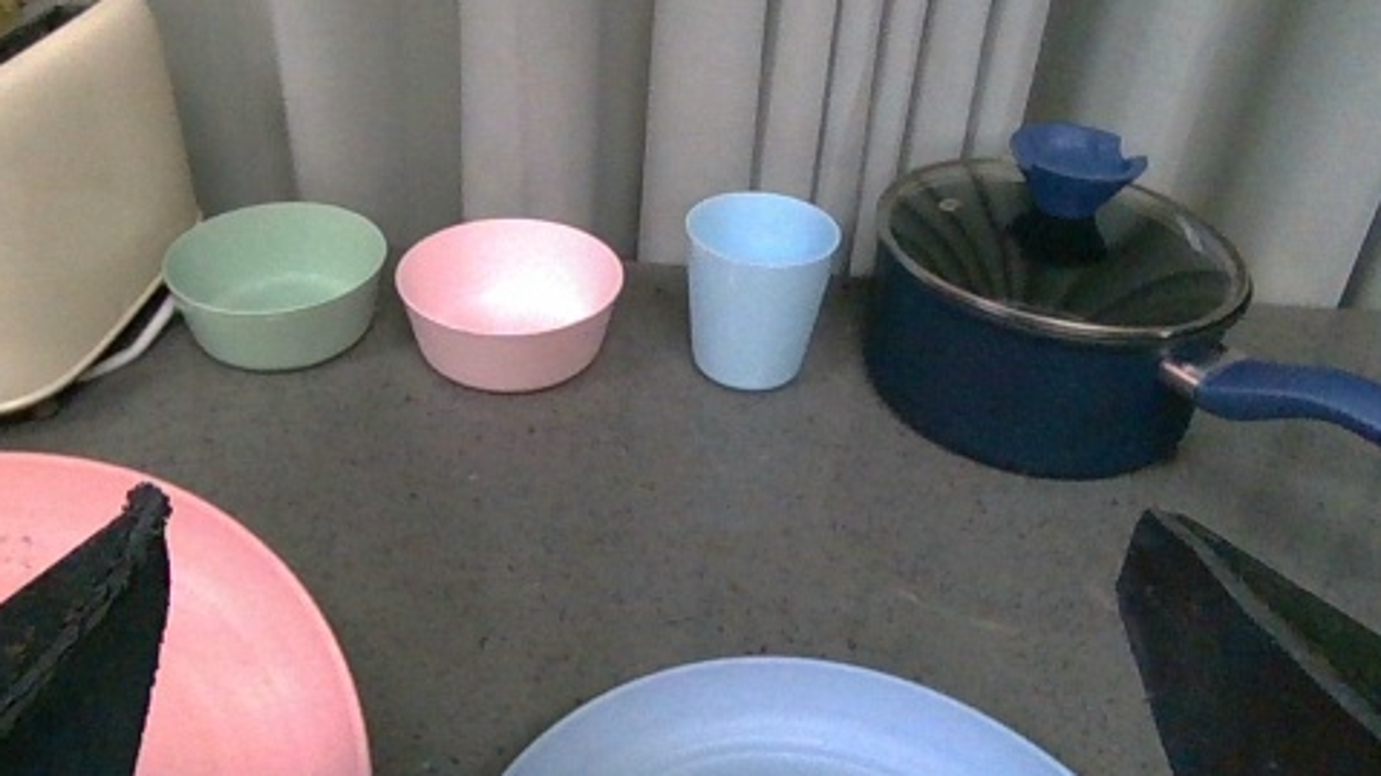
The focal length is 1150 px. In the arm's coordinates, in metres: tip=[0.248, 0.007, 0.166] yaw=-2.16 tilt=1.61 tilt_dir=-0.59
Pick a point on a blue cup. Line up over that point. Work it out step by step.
Blue cup: pixel (768, 292)
Spot straight below the gripper: below the image
Error right in the image ≈ 0.090 m
Error up in the image ≈ 0.397 m
Image right, in the arm's axes = (cos(yaw), sin(yaw)) = (cos(-2.16), sin(-2.16)) = (-0.556, -0.831)
Image up, in the arm's axes = (-sin(yaw), cos(yaw)) = (0.831, -0.556)
Move = error right * image right + error up * image up = 0.090 * (-0.556, -0.831) + 0.397 * (0.831, -0.556) = (0.280, -0.296) m
New position = tip + move = (0.248, 0.007) + (0.280, -0.296) = (0.528, -0.289) m
Distance to move = sqrt(0.280^2 + (-0.296)^2) = 0.407 m
Lined up to begin with (within 0.02 m)? 0.407 >= 0.02, so no
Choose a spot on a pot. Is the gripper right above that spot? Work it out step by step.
Pot: pixel (1050, 312)
Spot straight below the gripper: below the image
Error right in the image ≈ 0.199 m
Error up in the image ≈ 0.345 m
Image right, in the arm's axes = (cos(yaw), sin(yaw)) = (cos(-2.16), sin(-2.16)) = (-0.556, -0.831)
Image up, in the arm's axes = (-sin(yaw), cos(yaw)) = (0.831, -0.556)
Move = error right * image right + error up * image up = 0.199 * (-0.556, -0.831) + 0.345 * (0.831, -0.556) = (0.176, -0.357) m
New position = tip + move = (0.248, 0.007) + (0.176, -0.357) = (0.424, -0.350) m
Distance to move = sqrt(0.176^2 + (-0.357)^2) = 0.398 m
Lined up (within 0.02 m)? 0.398 >= 0.02, so no
